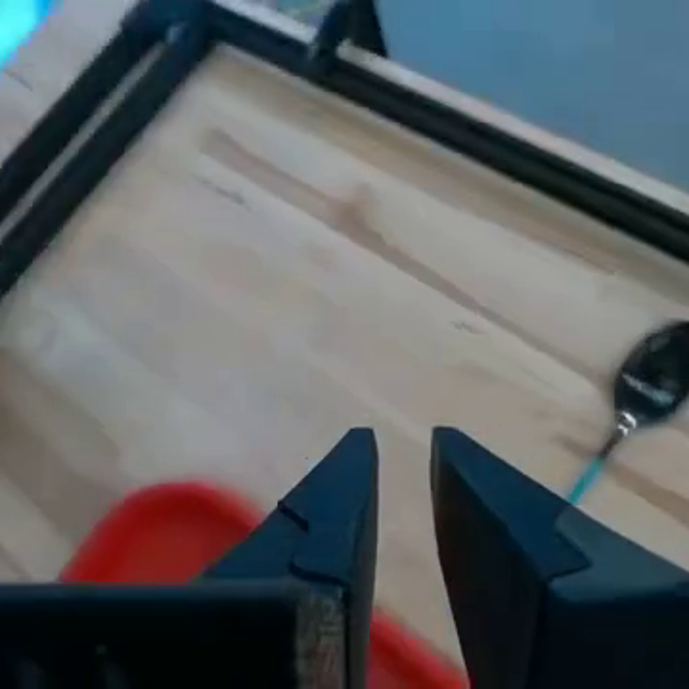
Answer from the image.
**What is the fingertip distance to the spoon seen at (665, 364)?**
approximately 30.6 centimetres

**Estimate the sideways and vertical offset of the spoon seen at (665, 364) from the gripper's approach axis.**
right: 17.3 centimetres / down: 8.3 centimetres

